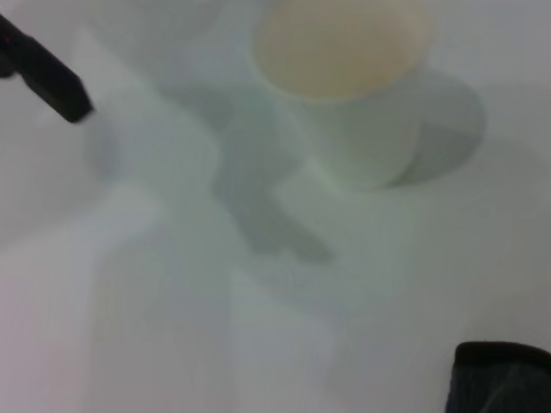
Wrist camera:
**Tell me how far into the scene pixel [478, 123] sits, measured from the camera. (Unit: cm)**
About 31.5 centimetres

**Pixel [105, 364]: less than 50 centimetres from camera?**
Yes

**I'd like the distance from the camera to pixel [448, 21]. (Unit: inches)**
About 13.9 inches

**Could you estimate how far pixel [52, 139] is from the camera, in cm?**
About 38.9 centimetres

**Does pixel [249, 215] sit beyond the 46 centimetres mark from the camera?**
No

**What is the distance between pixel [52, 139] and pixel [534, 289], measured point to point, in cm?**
About 29.0 centimetres

